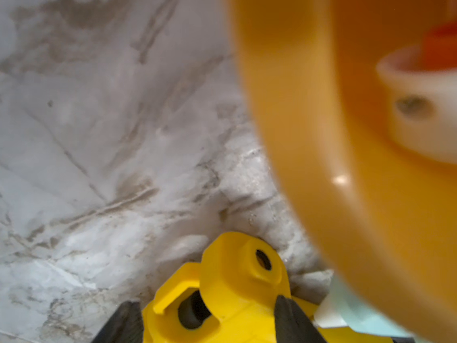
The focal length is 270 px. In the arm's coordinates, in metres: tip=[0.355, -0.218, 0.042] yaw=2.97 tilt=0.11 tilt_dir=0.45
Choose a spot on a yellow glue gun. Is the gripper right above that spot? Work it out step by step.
Yellow glue gun: pixel (218, 285)
Spot straight below the gripper: (210, 305)
Error right in the picture ≈ 0.003 m
Error up in the picture ≈ 0.008 m
Picture right, in the arm's axes = (cos(yaw), sin(yaw)) = (cos(2.97), sin(2.97)) = (-0.985, 0.171)
Picture up, in the arm's axes = (-sin(yaw), cos(yaw)) = (-0.171, -0.985)
Move = error right × picture right + error up × picture up = 0.003 × (-0.985, 0.171) + 0.008 × (-0.171, -0.985) = (-0.004, -0.007) m
New position = tip + move = (0.355, -0.218) + (-0.004, -0.007) = (0.351, -0.225) m
Length of the move = √((-0.004)² + (-0.007)²) = 0.008 m
Lined up (within 0.02 m)? 0.008 < 0.02, so yes
